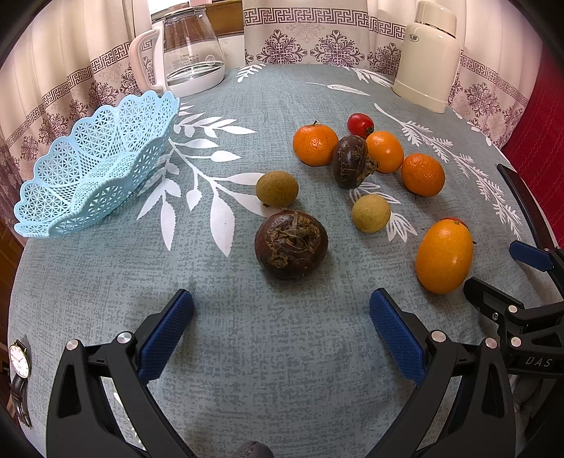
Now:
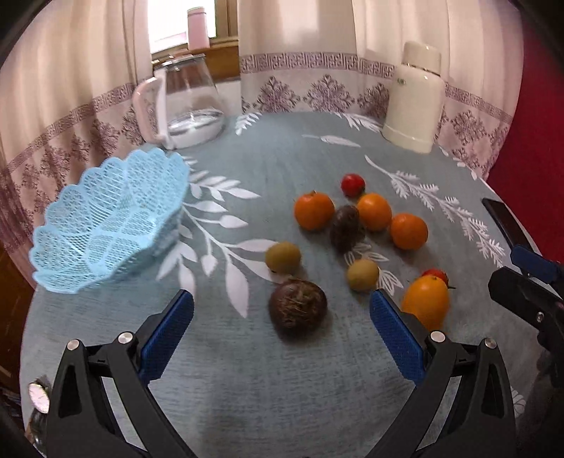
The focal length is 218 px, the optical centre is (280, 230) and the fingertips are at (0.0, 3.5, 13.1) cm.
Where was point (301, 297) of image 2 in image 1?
[296, 229]
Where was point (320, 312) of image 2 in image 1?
[319, 251]
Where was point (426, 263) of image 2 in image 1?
[442, 213]
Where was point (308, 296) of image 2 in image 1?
[303, 228]
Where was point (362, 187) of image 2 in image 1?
[371, 129]
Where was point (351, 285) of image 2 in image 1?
[357, 224]
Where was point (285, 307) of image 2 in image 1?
[275, 241]
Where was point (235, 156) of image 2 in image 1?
[233, 98]
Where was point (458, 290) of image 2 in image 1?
[477, 249]
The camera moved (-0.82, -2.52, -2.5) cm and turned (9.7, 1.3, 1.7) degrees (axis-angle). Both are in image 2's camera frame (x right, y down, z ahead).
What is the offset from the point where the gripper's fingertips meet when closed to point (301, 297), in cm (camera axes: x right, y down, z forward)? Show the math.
Match in image 1: (296, 229)
Lens distortion: too large to triangulate
Estimated depth ~ 13.8 cm
Right of the camera ~ 1.4 cm
Down from the camera ~ 4.4 cm
From the fingertips = (right, down, depth) - fingertips = (1.4, 4.4, 13.8) - (0.0, 3.5, 13.1) = (1.4, 0.9, 0.7) cm
Between the fingers? maybe
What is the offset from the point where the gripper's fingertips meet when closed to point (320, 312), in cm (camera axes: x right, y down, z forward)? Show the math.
Match in image 1: (319, 251)
Lens distortion: too large to triangulate
Estimated depth ~ 13.6 cm
Right of the camera ~ 2.7 cm
Down from the camera ~ 5.4 cm
From the fingertips = (right, down, depth) - fingertips = (2.7, 5.4, 13.6) - (0.0, 3.5, 13.1) = (2.7, 1.9, 0.5) cm
Between the fingers? no
